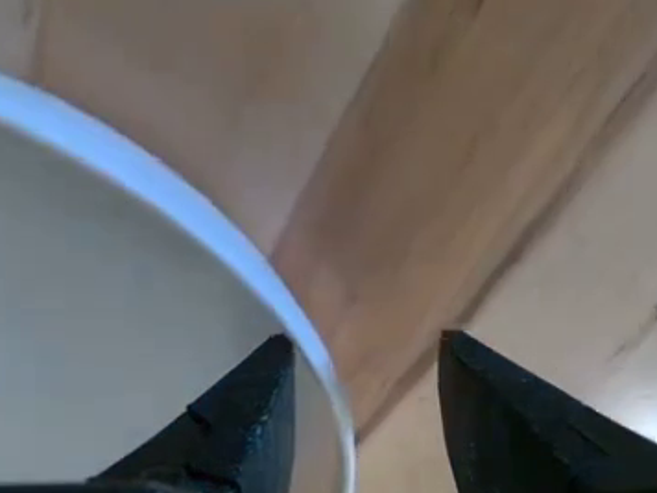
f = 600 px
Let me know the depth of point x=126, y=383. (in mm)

Approximately 143 millimeters

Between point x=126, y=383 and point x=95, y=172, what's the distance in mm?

Approximately 65 millimeters

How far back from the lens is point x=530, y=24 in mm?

Approximately 90 millimeters

